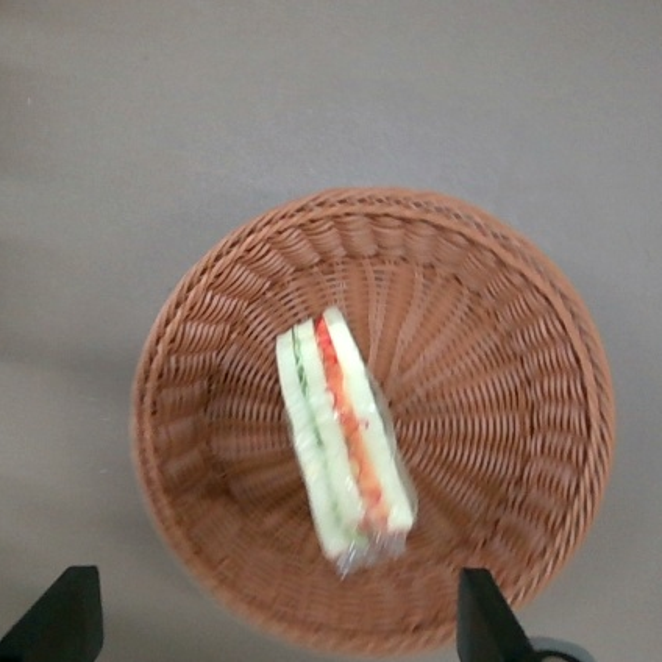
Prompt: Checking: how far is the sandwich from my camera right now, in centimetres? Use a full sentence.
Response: In this image, the depth of the sandwich is roughly 32.7 centimetres.

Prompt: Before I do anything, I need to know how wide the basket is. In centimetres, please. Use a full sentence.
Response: The basket has a width of 28.7 centimetres.

